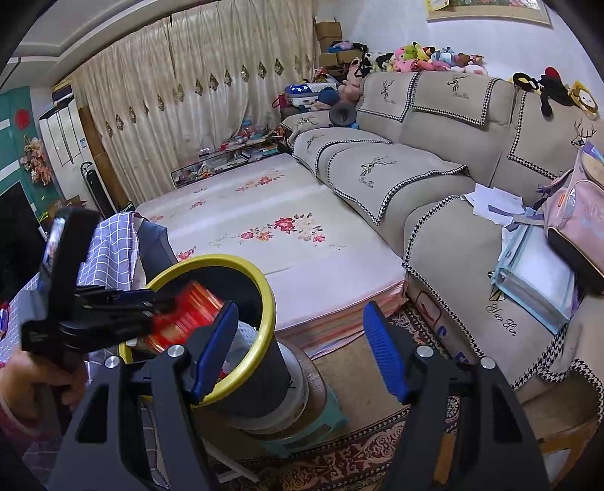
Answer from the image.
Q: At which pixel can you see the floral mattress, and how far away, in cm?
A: <271, 215>, 136 centimeters
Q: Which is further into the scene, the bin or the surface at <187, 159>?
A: The surface at <187, 159>.
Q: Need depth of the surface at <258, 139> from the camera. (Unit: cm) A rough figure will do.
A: 228 centimeters.
